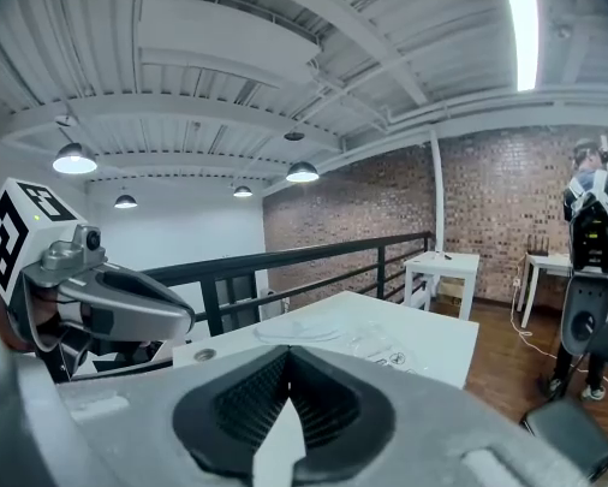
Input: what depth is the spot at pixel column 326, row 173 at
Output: 3823 millimeters
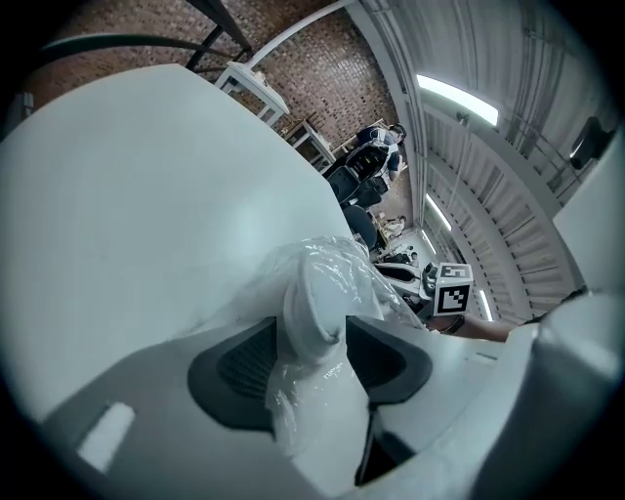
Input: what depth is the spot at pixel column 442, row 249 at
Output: 4255 millimeters
